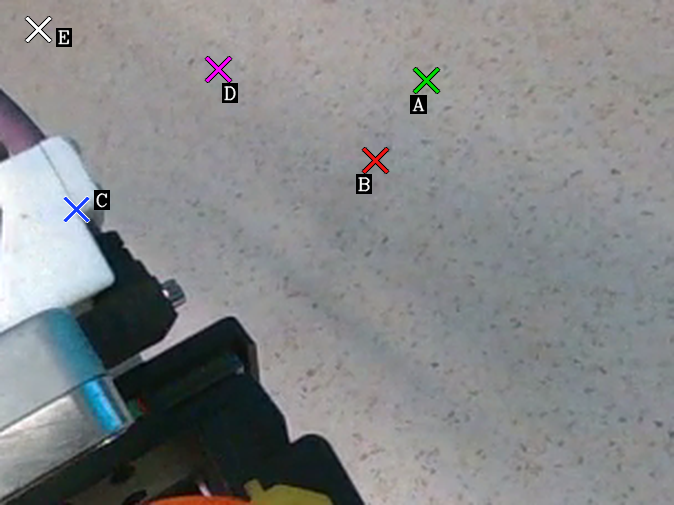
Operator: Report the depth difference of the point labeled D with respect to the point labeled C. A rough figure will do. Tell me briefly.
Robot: 0.44 meters, approximately.
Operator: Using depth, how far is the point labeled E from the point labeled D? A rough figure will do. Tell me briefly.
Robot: Just about 0.18 meters.
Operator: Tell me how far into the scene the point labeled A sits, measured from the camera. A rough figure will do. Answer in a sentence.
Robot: Its depth is about 0.53 meters.
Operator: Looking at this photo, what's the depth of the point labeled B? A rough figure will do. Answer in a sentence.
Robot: The depth is 0.51 meters.
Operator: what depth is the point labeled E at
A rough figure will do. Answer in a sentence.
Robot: It's roughly 0.67 meters from the lens.
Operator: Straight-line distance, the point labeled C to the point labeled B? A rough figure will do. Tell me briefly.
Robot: ~0.37 meters
